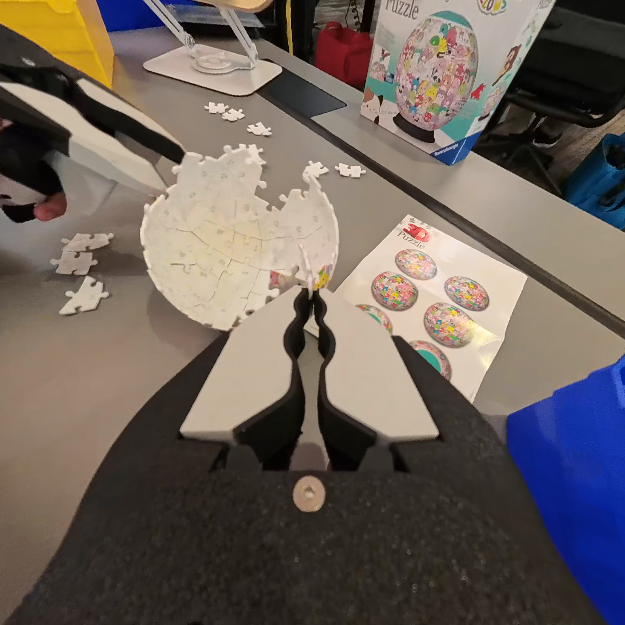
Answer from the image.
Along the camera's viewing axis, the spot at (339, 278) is 268 mm out.
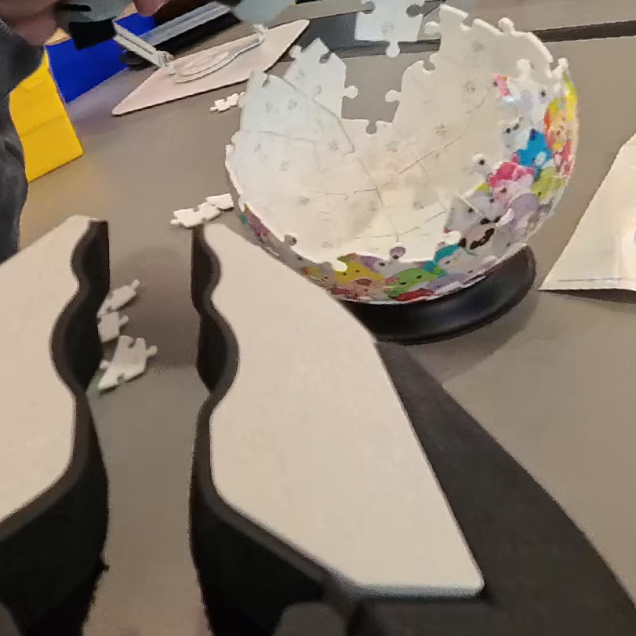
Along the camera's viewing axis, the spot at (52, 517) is 65 mm out.
